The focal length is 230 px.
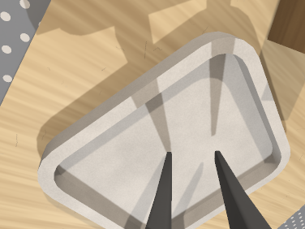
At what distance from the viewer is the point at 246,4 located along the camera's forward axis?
112mm

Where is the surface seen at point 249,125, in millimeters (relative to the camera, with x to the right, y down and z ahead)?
(64, 7, 147)

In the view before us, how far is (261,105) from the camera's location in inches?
5.07

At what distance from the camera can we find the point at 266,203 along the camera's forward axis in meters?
0.204

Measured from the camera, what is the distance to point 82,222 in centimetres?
16.5

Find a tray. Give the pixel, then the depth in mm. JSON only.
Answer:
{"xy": [178, 125], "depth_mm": 136}

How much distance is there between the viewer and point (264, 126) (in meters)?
0.151

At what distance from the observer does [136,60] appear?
116 millimetres

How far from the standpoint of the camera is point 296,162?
182 millimetres

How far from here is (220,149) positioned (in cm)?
15.2

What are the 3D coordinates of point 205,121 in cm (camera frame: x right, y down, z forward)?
(3.3, 0.4, 13.8)
